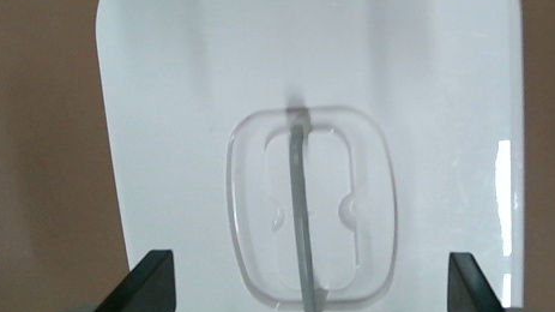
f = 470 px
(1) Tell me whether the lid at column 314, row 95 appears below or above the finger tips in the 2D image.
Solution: above
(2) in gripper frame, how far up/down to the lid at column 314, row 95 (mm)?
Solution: 58 up
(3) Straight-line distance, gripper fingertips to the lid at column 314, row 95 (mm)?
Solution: 107
